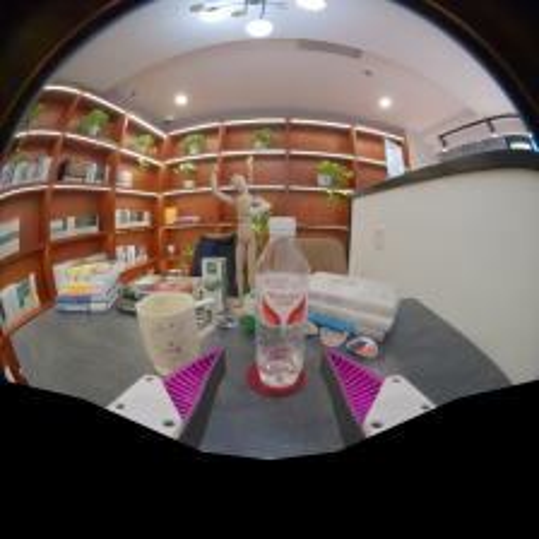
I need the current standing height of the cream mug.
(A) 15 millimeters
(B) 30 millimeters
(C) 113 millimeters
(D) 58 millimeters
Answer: C
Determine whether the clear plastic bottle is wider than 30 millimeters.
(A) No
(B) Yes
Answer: B
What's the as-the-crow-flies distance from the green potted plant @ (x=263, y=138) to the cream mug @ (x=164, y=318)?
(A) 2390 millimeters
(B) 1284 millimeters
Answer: A
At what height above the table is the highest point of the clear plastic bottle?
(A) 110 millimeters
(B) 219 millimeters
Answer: B
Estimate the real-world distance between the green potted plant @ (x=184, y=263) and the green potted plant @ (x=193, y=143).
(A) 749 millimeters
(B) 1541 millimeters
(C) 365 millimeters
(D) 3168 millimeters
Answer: B
